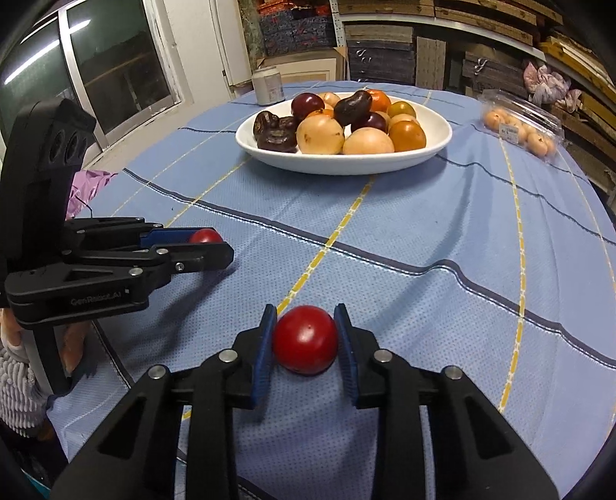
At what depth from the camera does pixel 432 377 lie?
0.068 metres

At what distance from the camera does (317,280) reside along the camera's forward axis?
0.487 ft

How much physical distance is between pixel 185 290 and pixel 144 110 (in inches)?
57.33

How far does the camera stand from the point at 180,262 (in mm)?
119

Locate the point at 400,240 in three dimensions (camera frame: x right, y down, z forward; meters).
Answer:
(0.068, -0.009, 0.158)

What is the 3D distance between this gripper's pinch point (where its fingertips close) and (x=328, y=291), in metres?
0.023

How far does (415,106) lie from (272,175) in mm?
232

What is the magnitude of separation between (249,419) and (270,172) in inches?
8.87

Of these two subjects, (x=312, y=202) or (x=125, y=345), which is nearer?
(x=125, y=345)

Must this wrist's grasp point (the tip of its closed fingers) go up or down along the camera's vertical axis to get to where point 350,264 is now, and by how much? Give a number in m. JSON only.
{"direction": "up", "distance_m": 0.029}

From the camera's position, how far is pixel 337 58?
38.57 inches

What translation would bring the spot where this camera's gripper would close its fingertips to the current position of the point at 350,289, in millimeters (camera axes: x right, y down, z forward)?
(27, -14, 11)

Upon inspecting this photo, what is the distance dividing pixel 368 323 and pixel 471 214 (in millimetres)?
131

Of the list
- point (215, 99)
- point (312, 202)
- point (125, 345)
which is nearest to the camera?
point (125, 345)

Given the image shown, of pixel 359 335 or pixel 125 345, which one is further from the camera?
pixel 125 345

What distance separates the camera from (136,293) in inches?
3.26

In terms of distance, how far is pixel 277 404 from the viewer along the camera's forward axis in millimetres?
101

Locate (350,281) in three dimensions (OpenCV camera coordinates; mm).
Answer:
(29, 17, 144)

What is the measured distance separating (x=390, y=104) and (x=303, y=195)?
8.17 inches

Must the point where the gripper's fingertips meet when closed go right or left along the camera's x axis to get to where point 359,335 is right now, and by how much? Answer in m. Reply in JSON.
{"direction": "right", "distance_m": 0.022}

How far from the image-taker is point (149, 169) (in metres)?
0.330

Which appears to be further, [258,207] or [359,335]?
[258,207]

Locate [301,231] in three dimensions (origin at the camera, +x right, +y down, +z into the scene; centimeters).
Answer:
(-0.2, -1.6, 17.8)

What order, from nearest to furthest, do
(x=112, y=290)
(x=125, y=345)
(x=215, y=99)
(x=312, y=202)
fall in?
(x=112, y=290), (x=125, y=345), (x=312, y=202), (x=215, y=99)

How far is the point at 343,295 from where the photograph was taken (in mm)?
138

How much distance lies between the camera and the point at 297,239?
0.174 m

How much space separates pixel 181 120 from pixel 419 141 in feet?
4.781
